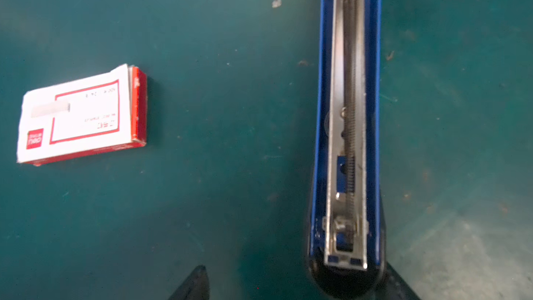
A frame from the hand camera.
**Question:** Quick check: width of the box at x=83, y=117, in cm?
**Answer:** Around 4.0 cm, I'd say.

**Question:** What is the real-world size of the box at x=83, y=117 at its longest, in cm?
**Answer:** I'd put the box at x=83, y=117 at 7.1 cm.

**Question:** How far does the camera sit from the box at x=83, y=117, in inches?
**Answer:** Around 5.0 in.

